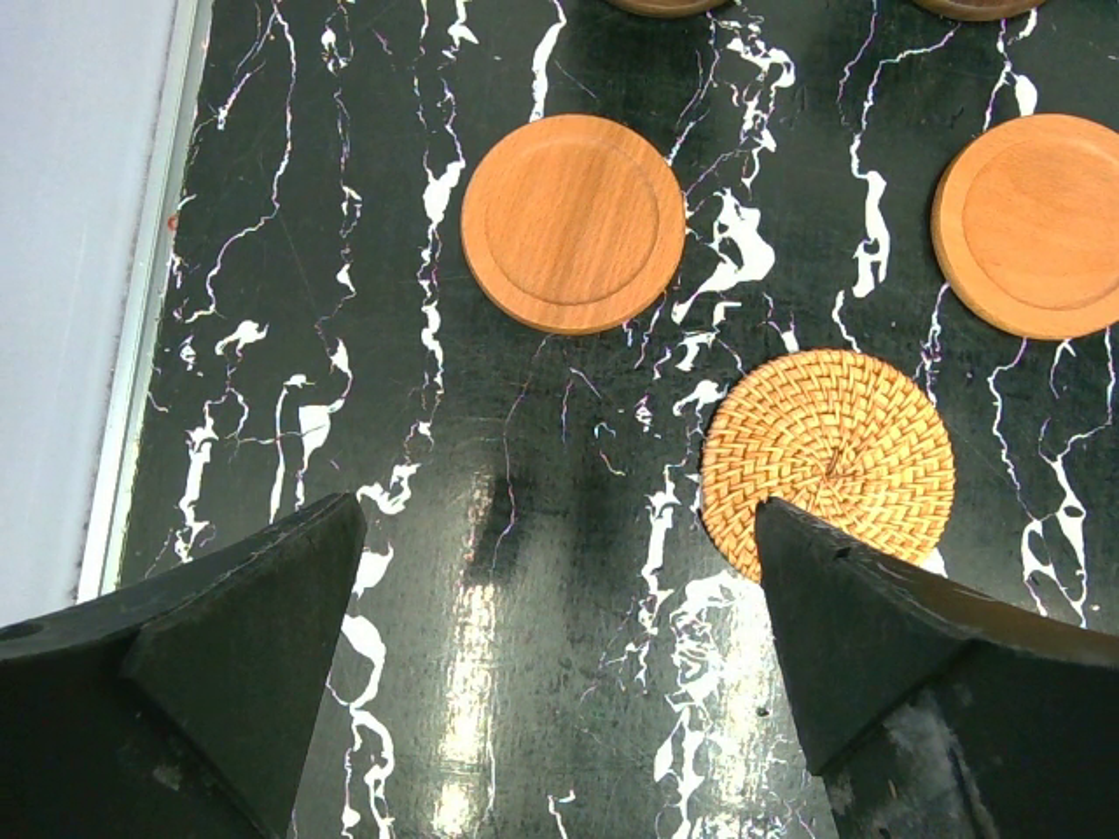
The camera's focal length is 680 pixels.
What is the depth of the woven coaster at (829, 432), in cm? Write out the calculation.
Physical size ≈ 9.6 cm
Opposite edges: (704, 475), (950, 447)
Apparent size = √((950 − 704)² + (475 − 447)²) = 248 px
Depth = focal length × physical size / apparent size = 680 × 9.6 / 248 = 26.3 cm
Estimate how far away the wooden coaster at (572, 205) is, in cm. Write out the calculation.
Physical size ≈ 8.9 cm
Opposite edges: (462, 224), (684, 224)
Apparent size = 684 − 462 = 222 px
Depth = focal length × physical size / apparent size = 680 × 8.9 / 222 = 27.3 cm
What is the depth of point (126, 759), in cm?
7.2
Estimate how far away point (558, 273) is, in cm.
27.2
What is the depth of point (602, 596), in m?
0.269
